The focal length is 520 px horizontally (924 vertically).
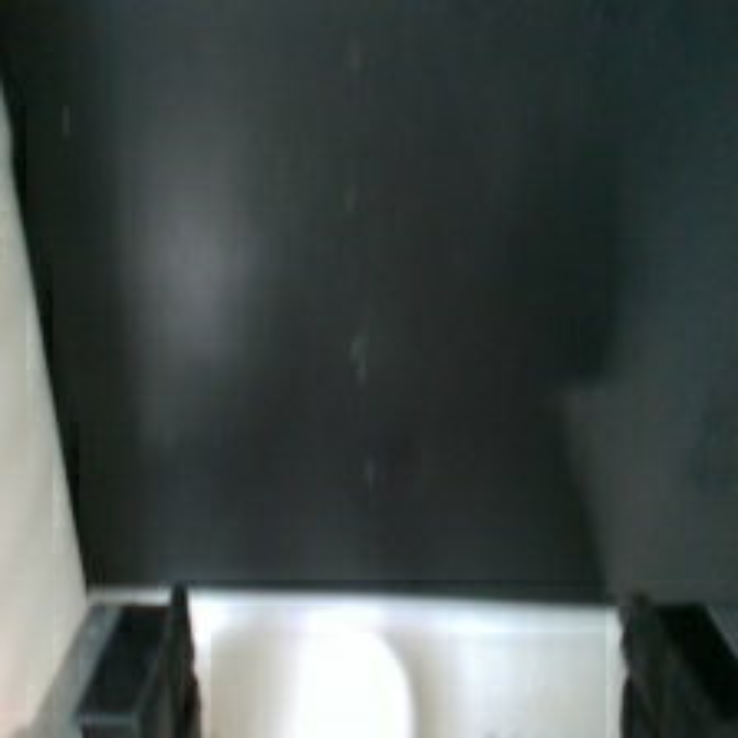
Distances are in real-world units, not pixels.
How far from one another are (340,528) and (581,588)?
0.164 ft

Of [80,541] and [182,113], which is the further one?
[80,541]

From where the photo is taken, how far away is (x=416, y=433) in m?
0.10

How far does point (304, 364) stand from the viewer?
9.6cm

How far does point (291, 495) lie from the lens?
0.345 ft

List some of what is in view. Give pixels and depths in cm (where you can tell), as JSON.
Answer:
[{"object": "dark table", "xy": [364, 298], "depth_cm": 9.1}, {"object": "rounded bulge", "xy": [397, 677]}]

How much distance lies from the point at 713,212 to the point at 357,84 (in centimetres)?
6.0

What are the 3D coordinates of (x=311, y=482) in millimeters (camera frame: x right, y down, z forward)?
(-12, 14, 104)

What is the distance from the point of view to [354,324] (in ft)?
0.30

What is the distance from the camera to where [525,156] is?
3.27 inches

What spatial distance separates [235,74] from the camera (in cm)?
8.0

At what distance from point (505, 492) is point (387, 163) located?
4.6cm

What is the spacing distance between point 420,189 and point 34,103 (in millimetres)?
62

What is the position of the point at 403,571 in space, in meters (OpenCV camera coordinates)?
(0.007, 0.025, 0.111)

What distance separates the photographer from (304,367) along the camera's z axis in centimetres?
9.6

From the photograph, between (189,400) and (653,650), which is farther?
(189,400)

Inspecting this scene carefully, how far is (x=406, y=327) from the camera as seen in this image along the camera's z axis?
0.09m
